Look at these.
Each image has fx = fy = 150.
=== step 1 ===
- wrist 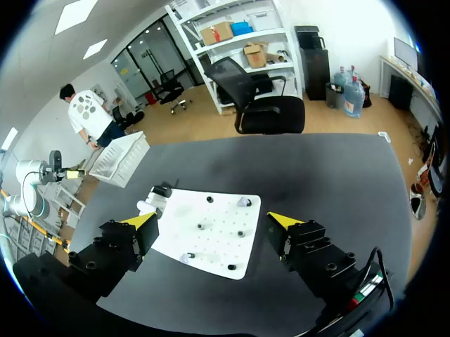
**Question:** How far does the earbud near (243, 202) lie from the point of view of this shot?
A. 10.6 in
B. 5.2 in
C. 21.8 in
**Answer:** A.

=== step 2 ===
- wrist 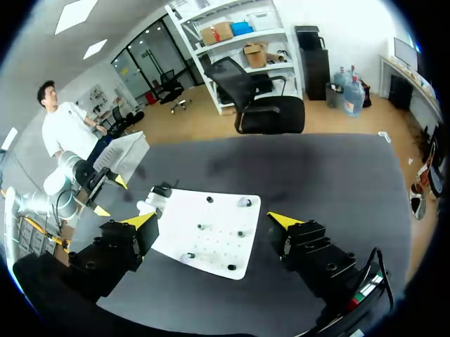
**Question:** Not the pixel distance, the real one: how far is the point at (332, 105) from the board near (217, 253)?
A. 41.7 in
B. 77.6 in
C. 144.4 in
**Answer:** B.

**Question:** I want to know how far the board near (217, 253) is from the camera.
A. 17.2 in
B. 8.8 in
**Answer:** B.

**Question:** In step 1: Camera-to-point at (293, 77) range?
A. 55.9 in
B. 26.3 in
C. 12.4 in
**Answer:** A.

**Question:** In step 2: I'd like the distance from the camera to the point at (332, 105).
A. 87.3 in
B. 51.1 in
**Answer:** B.

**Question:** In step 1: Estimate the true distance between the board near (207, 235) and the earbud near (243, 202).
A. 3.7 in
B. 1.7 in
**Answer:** A.

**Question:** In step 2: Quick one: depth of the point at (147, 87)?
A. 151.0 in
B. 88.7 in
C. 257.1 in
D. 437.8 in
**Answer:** A.

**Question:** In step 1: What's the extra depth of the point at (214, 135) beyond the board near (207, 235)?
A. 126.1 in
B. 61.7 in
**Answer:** B.

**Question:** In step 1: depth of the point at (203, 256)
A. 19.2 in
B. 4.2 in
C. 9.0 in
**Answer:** C.

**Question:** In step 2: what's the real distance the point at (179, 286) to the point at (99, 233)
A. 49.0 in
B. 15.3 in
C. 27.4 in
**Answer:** B.

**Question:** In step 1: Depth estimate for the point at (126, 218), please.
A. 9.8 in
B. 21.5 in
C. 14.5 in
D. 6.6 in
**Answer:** C.

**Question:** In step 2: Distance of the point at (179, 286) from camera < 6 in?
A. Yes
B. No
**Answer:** B.

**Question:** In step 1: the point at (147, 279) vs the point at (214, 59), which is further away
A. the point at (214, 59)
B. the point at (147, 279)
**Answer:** A.

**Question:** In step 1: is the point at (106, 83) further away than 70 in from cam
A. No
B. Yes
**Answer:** B.

